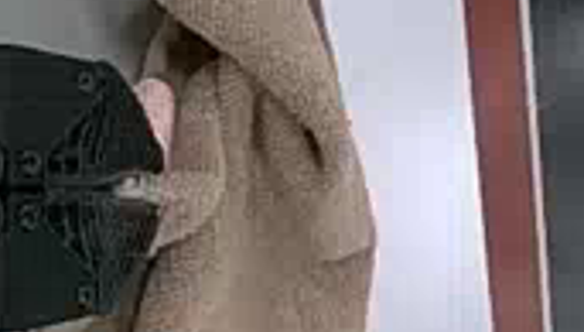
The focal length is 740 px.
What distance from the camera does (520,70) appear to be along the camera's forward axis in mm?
2874

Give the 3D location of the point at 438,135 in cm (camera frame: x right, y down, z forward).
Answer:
(9.6, -2.0, 47.3)

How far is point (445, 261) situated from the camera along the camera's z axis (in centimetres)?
48.1

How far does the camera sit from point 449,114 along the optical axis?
1.593 ft

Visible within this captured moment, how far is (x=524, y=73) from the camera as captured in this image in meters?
2.926

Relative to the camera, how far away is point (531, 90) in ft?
9.764

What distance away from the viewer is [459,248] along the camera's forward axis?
50.0 cm

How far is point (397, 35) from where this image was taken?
0.430 metres

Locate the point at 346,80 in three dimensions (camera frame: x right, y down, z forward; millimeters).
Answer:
(30, -44, 388)

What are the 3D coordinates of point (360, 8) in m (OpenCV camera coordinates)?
(0.038, -0.084, 0.400)

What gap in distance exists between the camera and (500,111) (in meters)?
2.692

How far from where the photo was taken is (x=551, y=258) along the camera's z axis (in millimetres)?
3241
